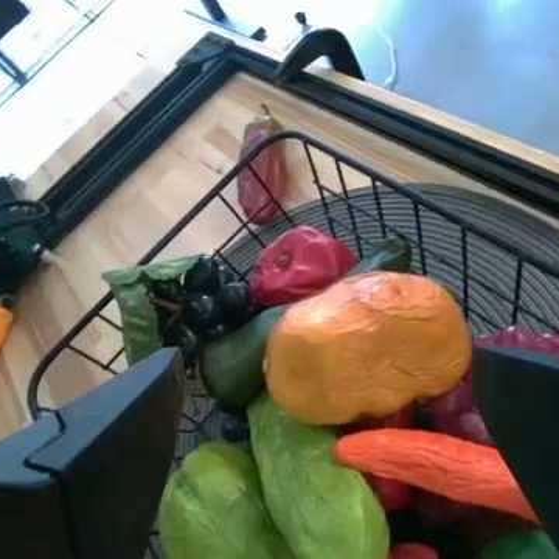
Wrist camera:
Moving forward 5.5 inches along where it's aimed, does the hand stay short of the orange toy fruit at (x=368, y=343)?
nope
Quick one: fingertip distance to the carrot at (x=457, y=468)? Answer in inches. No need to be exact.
Close to 4 inches.
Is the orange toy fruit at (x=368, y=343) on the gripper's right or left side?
It's right for the orange toy fruit at (x=368, y=343).
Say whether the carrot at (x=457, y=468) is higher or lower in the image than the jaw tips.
The carrot at (x=457, y=468) is lower in the image.
